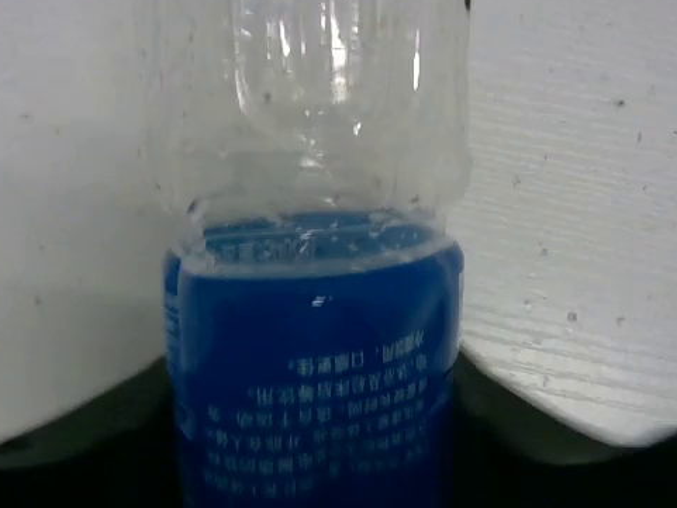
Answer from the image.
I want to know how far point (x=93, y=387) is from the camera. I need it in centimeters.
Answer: 13.6 centimeters.
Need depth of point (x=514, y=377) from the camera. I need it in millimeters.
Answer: 134 millimeters.
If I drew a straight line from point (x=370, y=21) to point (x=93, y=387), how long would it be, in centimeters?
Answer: 11.6 centimeters.
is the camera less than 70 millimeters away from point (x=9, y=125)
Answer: No.
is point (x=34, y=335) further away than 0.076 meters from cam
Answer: Yes.
